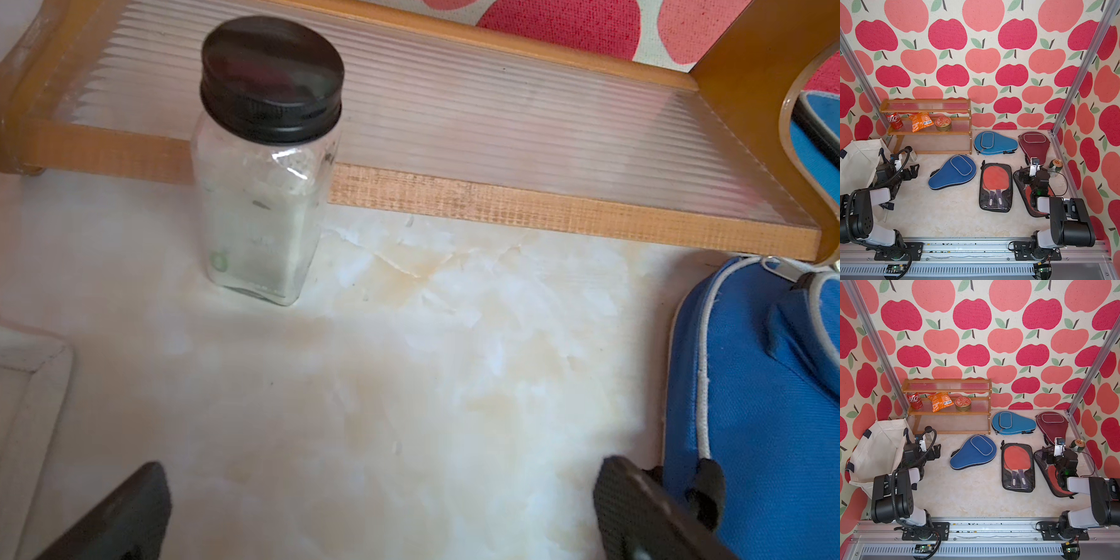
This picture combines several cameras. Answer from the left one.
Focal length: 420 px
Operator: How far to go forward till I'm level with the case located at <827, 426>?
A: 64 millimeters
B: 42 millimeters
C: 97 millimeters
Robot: A
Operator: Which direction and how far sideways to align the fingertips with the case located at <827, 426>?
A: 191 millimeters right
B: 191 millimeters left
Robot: A
